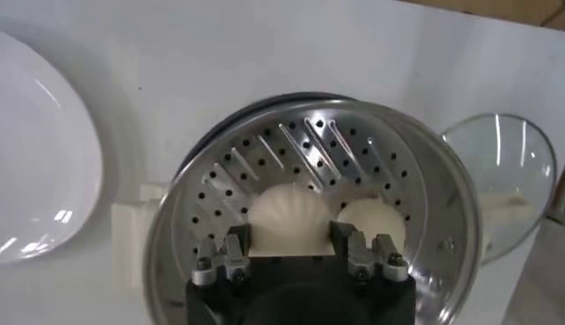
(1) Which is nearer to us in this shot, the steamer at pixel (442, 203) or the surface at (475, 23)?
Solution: steamer at pixel (442, 203)
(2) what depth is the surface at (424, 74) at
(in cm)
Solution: 43.7
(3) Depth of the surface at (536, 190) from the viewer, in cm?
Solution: 50.9
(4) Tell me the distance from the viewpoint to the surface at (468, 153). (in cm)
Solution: 48.1
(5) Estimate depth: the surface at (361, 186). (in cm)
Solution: 31.5
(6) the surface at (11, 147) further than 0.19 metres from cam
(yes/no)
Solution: yes
